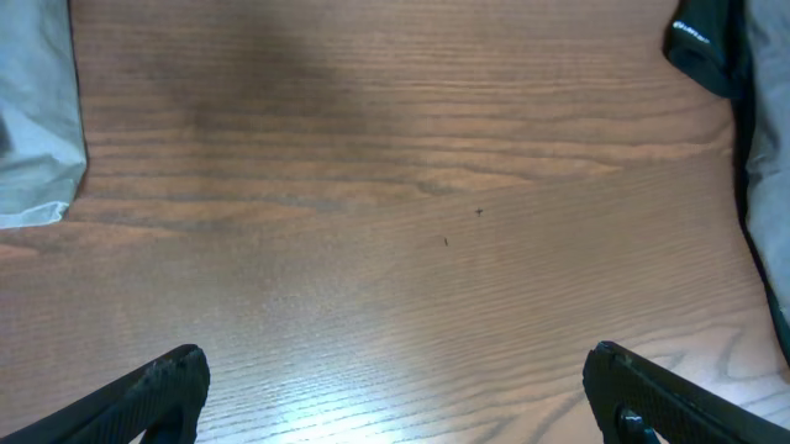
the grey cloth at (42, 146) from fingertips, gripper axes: Left: 20 cm / up: 1 cm / forward: 15 cm
